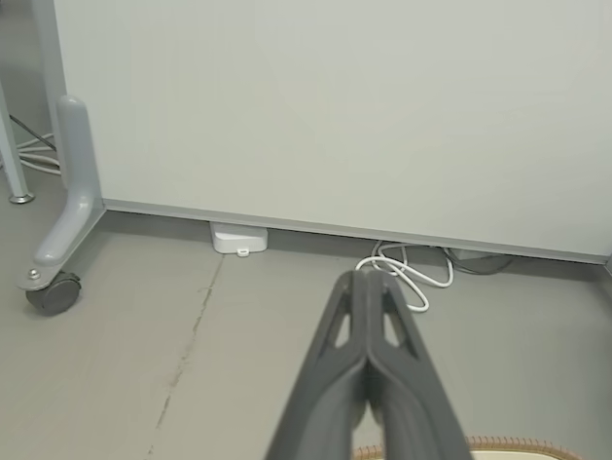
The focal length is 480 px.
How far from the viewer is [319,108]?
0.711 metres

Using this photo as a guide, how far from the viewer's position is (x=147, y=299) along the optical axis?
2.469ft

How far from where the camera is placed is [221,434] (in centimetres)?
57.5

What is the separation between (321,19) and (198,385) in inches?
19.90

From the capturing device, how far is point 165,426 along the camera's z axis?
0.579m

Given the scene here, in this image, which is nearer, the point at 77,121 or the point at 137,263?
the point at 77,121

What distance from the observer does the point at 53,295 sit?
701 millimetres

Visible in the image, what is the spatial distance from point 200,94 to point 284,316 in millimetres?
349

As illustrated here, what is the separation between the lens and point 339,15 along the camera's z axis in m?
0.637

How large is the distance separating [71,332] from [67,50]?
0.382m

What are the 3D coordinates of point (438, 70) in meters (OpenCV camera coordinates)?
(0.189, -0.227, 0.665)

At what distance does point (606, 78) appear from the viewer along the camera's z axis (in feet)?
2.128

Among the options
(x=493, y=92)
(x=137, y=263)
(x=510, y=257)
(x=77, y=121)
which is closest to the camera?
(x=493, y=92)

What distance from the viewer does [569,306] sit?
0.822m

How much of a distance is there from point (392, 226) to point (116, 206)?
1.513ft

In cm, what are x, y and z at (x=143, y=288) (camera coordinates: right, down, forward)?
(-24.6, 9.2, 77.0)

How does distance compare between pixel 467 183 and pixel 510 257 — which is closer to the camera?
pixel 467 183

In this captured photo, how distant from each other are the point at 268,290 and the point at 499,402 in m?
0.397

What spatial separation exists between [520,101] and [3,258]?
2.725ft

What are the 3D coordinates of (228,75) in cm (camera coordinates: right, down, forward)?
(-10.5, -21.5, 69.5)

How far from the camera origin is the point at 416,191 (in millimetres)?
778

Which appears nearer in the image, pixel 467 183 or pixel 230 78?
pixel 230 78

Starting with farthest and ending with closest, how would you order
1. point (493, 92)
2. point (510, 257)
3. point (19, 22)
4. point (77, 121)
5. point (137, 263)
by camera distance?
point (19, 22), point (510, 257), point (137, 263), point (77, 121), point (493, 92)
